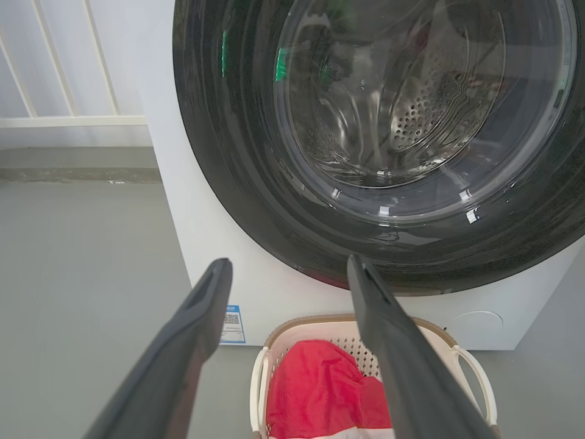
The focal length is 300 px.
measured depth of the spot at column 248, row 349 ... 21.7 inches
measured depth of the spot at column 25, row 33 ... 36.9 inches
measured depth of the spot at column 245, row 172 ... 13.5 inches
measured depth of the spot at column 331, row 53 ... 12.2 inches
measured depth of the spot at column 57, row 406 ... 18.2 inches
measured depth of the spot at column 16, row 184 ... 40.2 inches
